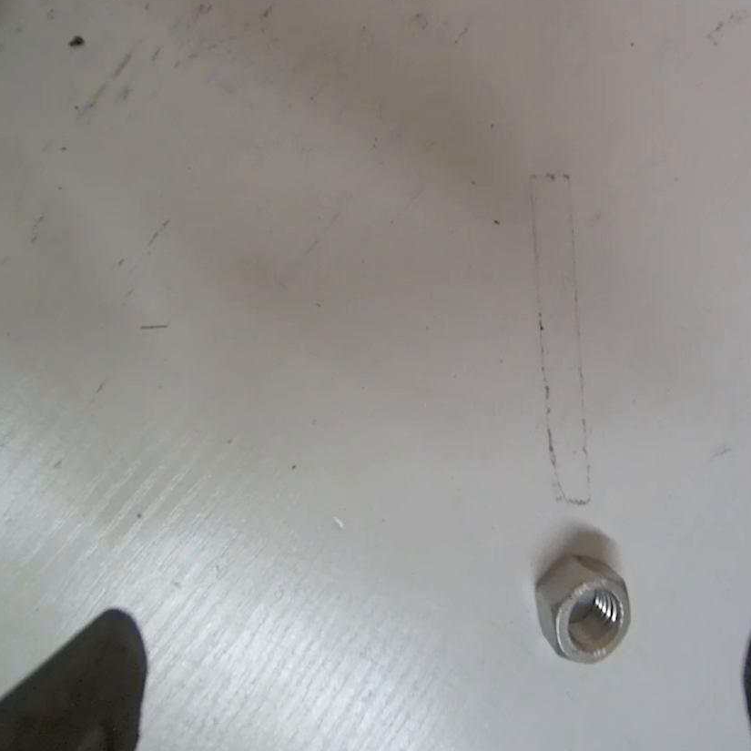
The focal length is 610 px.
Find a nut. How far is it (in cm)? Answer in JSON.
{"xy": [584, 596], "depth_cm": 17.5}
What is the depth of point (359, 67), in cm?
15.2
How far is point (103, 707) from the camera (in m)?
0.09
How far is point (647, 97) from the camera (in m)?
0.18
